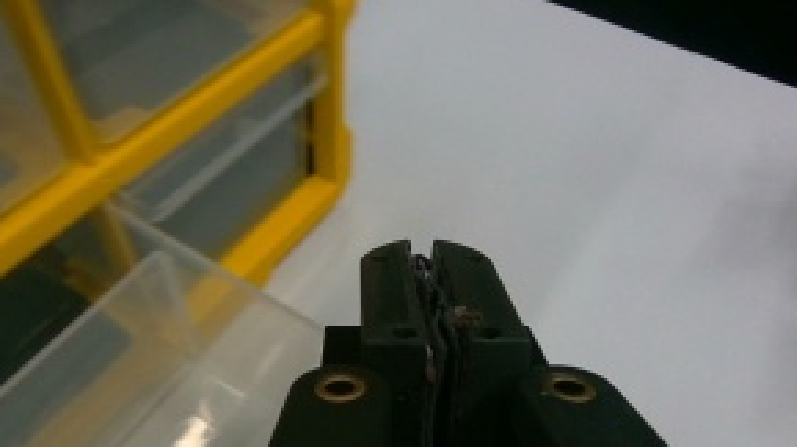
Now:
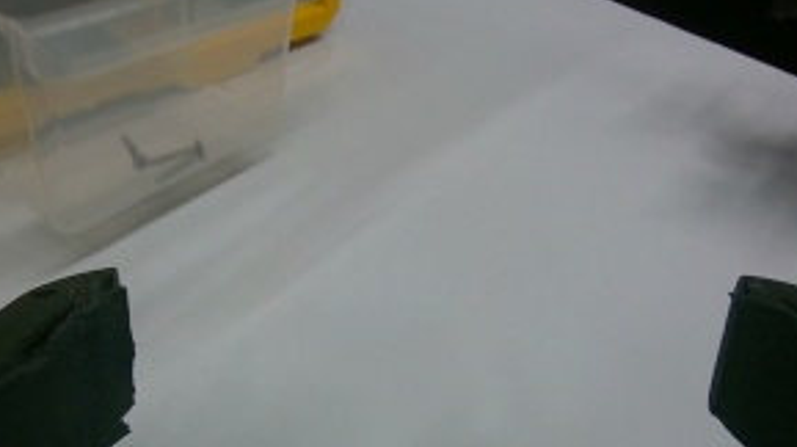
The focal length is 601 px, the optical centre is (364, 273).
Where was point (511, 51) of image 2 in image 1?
[553, 164]
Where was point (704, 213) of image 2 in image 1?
out of view
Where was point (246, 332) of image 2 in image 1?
out of view
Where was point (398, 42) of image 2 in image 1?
[424, 186]
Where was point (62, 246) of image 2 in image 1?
out of view
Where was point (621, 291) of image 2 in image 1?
out of view
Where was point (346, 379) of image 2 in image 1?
out of view
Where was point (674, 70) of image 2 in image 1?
[742, 145]
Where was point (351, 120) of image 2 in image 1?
hidden
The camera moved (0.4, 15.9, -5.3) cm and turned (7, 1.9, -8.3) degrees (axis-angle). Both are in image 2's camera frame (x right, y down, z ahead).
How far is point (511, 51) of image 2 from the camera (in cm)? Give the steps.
In image 1: (553, 164)
Lens distortion: small
Without the rotation = (553, 164) rotated by (-7, -1.9, 8.3) degrees = (537, 265)
Parallax in y = 265 - 51 = 214 px
Pixels from centre = 265 - 273 = -8 px
Depth = (focal length × move down - pixels from centre × move ahead) / parallax = (601 × 15.9 - (-8) × (-5.3)) / 214 = (9555.9 - 42.4) / 214 = 9513.5 / 214 = 44.5 cm
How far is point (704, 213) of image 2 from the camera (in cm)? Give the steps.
In image 1: out of view, so can't triangulate
Depth ≈ 33.7 cm
